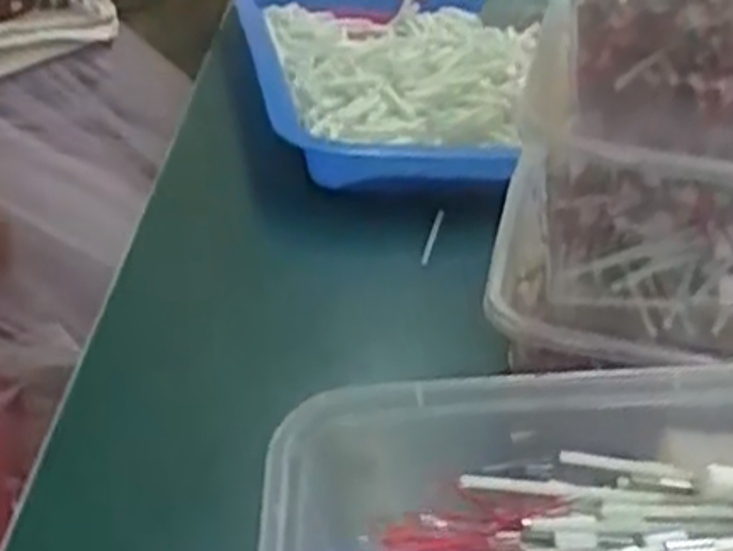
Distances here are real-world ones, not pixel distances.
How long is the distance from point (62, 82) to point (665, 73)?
0.682 meters

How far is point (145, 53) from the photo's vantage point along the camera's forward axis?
1.080 metres

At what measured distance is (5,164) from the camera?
908mm

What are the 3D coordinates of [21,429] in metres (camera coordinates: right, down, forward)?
(-0.239, 0.107, 0.826)

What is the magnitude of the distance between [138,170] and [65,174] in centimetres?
8.4

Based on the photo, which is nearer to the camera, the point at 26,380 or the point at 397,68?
the point at 397,68

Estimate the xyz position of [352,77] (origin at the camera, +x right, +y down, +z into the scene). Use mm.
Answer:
(-7, -109, 650)

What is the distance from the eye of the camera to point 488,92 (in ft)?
2.089

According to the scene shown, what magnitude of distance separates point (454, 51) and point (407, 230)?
181 mm

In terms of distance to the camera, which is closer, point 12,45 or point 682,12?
point 682,12

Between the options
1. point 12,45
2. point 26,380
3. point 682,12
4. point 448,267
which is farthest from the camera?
point 12,45

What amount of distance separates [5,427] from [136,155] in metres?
0.294

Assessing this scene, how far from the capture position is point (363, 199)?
1.866 feet

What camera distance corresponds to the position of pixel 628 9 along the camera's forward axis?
34.4cm

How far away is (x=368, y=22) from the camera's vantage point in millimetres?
847

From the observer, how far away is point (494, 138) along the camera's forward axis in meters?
0.627

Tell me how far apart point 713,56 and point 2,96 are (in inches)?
27.02

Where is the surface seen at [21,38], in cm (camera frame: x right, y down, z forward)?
(-26.7, -18.4, 92.8)

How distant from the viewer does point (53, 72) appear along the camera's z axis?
36.64 inches

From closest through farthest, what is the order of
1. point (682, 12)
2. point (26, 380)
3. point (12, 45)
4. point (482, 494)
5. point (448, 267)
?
point (482, 494)
point (682, 12)
point (448, 267)
point (26, 380)
point (12, 45)

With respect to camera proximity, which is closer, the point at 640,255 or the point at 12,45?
the point at 640,255

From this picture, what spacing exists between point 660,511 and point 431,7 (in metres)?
0.633

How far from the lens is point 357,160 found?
1.870ft
